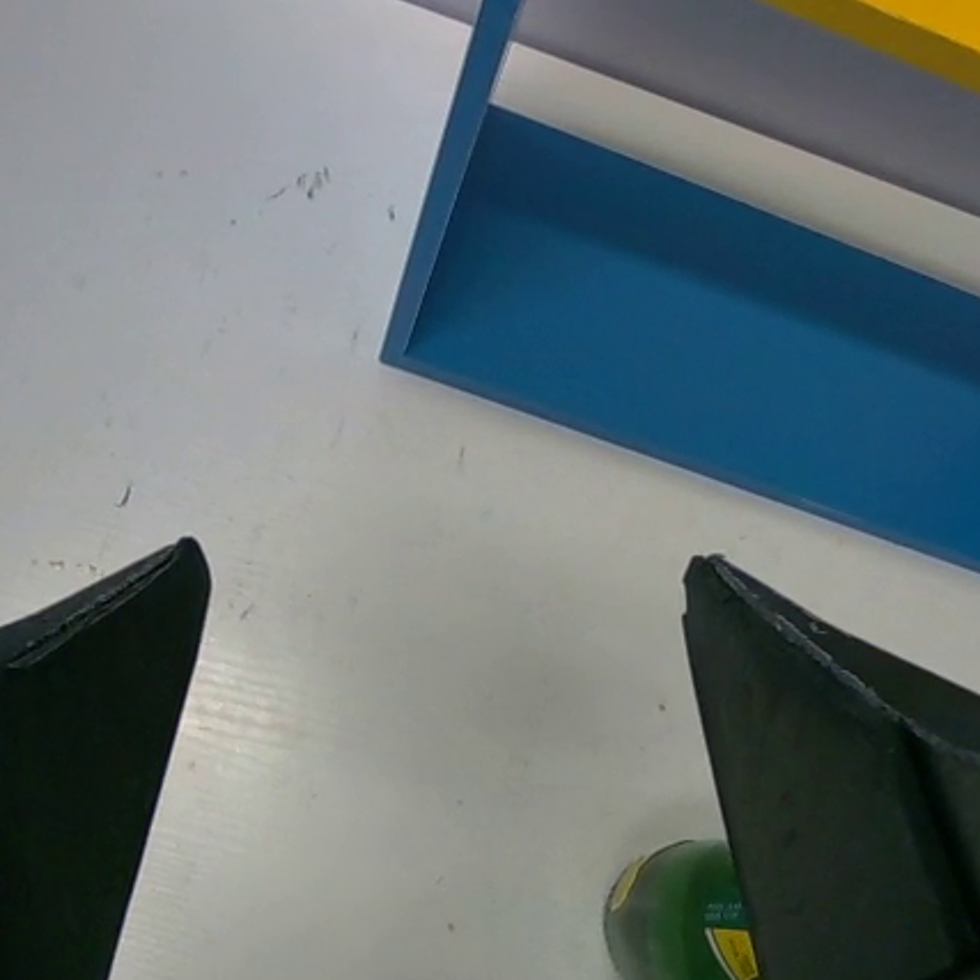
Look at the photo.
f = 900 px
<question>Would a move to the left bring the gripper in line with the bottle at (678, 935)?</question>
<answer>No</answer>
